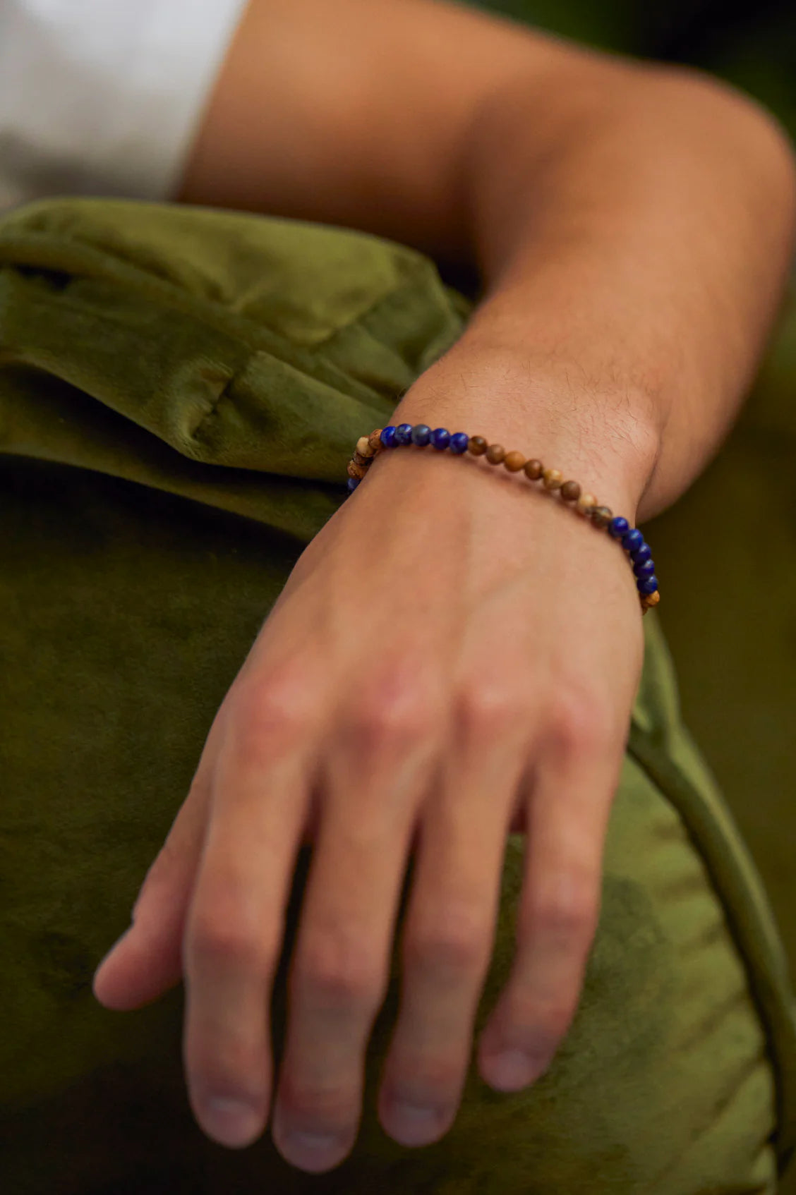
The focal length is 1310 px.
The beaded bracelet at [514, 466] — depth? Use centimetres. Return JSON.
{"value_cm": 28.4}

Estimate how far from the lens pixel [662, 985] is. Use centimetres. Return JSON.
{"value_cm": 33.2}

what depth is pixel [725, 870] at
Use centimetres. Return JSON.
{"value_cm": 36.3}

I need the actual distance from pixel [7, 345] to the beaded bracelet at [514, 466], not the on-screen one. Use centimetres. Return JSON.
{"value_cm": 14.1}

